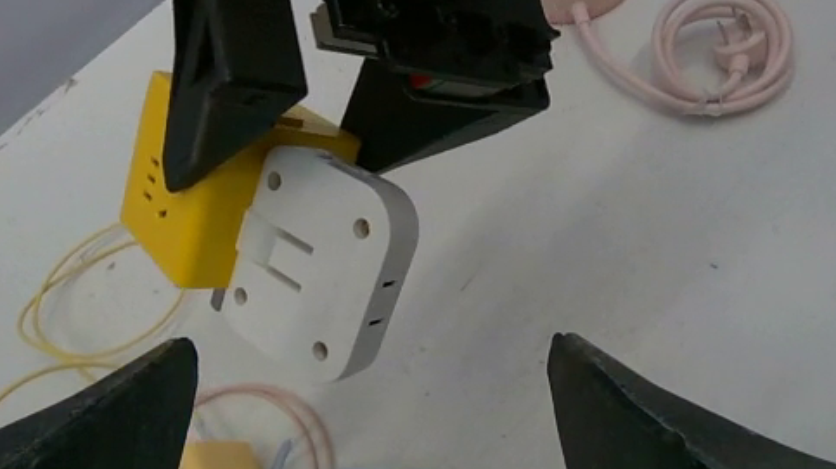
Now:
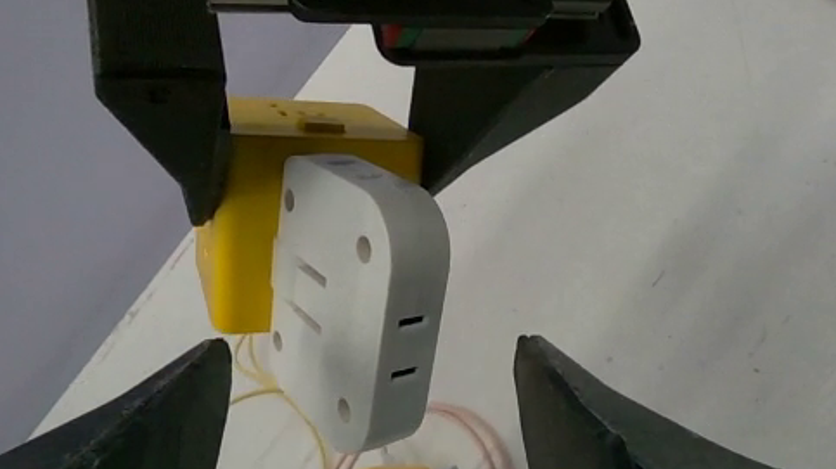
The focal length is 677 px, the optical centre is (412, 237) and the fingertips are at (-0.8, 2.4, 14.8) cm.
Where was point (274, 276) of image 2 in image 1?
[241, 240]
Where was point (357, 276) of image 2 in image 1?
[351, 248]
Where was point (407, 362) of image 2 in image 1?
[378, 315]
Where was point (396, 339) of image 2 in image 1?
[378, 297]
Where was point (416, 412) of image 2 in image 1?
[370, 355]
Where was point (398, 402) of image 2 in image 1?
[366, 345]
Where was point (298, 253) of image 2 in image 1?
[279, 225]
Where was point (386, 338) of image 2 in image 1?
[374, 296]
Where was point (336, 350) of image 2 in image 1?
[317, 304]
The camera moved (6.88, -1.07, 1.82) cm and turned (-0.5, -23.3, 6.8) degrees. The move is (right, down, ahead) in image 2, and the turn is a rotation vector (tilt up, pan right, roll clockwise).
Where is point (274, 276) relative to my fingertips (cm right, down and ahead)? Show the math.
Same point in image 1: (241, 240)
Lens distortion: small
Corrected for the turn = (241, 240) rotated by (0.5, 23.3, -6.8) degrees = (521, 238)
Parallax in x = 521 − 274 = 247 px
Pixels from centre = 521 − 412 = 109 px
Depth = (focal length × move right − pixels from centre × move ahead) / parallax = (677 × 6.88 − 109 × 1.82) / 247 = (4657.76 − 198.38) / 247 = 4459.38 / 247 = 18.1 cm
Right of the camera = (x − centre x) × depth / focal length = (274 − 412) × 18.1 / 677 = -3.7 cm
Down from the camera = (y − centre y) × depth / focal length = (276 − 237) × 18.1 / 677 = 1.0 cm
From the fingertips = (right, down, depth) − fingertips = (-3.7, 1.0, 18.1) − (-0.8, 2.4, 14.8) = (-2.9, -1.4, 3.3) cm
Between the fingers? no
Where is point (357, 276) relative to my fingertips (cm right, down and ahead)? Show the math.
Same point in image 1: (351, 248)
Lens distortion: small
Corrected for the turn = (351, 248) rotated by (0.5, 23.3, -6.8) degrees = (635, 233)
Parallax in x = 635 − 357 = 278 px
Pixels from centre = 635 − 412 = 223 px
Depth = (focal length × move right − pixels from centre × move ahead) / parallax = (677 × 6.88 − 223 × 1.82) / 278 = (4657.76 − 405.86) / 278 = 4251.9 / 278 = 15.3 cm
Right of the camera = (x − centre x) × depth / focal length = (357 − 412) × 15.3 / 677 = -1.2 cm
Down from the camera = (y − centre y) × depth / focal length = (276 − 237) × 15.3 / 677 = 0.9 cm
From the fingertips = (right, down, depth) − fingertips = (-1.2, 0.9, 15.3) − (-0.8, 2.4, 14.8) = (-0.4, -1.5, 0.5) cm
Between the fingers? maybe
